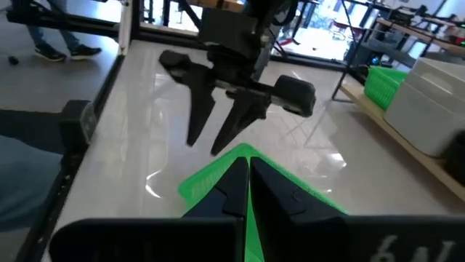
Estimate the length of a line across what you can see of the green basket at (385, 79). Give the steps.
Real span ≈ 8.3 cm
Opposite edges: (372, 99), (390, 68)
Span in pixels = √((390 - 372)² + (99 - 68)²) = 36 px
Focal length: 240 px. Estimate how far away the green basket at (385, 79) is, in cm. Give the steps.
Distance = focal length · real span / span in pixels = 240 · 8.3 / 36 = 55.3 cm
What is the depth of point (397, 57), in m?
3.103
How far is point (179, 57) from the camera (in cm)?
28.1
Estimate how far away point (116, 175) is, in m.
0.288
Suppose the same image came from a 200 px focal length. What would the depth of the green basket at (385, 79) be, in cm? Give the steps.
Distance = focal length · real span / span in pixels = 200 · 8.3 / 36 = 46.1 cm
